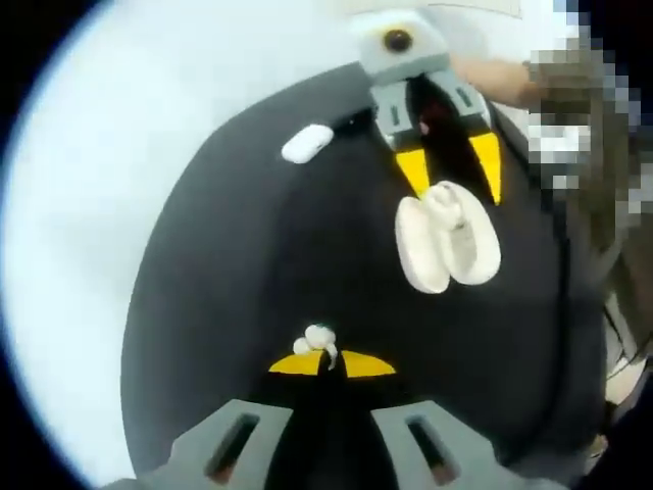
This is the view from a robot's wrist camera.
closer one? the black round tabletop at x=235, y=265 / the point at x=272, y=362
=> The point at x=272, y=362.
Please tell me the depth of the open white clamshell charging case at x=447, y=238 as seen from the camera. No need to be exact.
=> Around 10 cm.
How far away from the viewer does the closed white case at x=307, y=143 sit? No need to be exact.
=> Around 21 cm.
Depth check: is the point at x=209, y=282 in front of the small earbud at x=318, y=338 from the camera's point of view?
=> No.
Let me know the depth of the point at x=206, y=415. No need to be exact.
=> Around 13 cm.
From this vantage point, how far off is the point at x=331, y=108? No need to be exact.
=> Around 28 cm.
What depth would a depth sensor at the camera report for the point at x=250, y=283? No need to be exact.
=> Around 17 cm.
